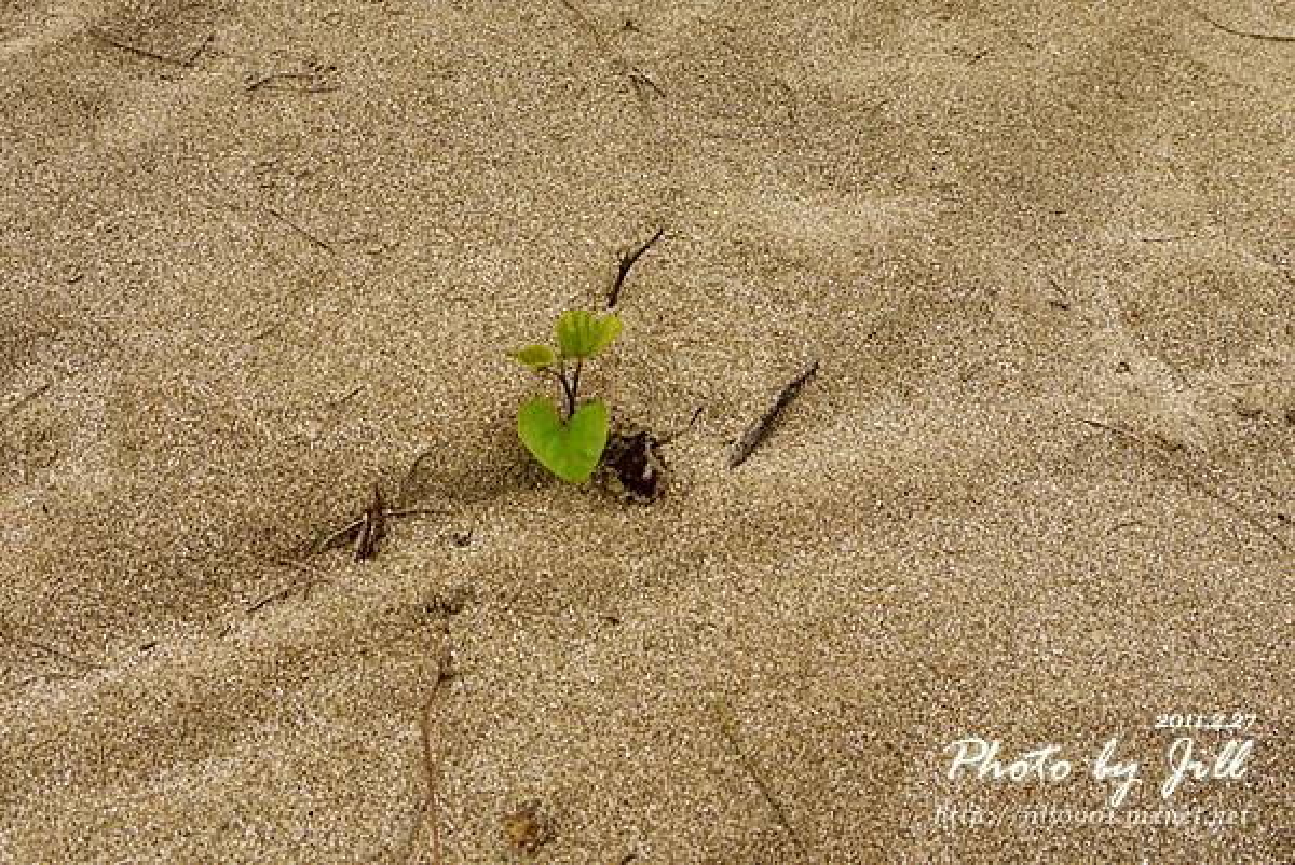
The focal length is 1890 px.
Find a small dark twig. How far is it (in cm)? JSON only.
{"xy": [1192, 479], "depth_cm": 66.3}
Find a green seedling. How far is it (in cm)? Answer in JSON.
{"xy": [570, 417], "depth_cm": 65.2}
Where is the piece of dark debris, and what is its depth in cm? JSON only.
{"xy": [635, 464], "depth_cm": 66.0}
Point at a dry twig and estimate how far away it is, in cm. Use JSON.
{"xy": [769, 417], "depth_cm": 67.1}
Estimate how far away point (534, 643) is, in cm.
61.7
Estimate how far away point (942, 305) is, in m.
0.707
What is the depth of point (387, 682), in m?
0.610
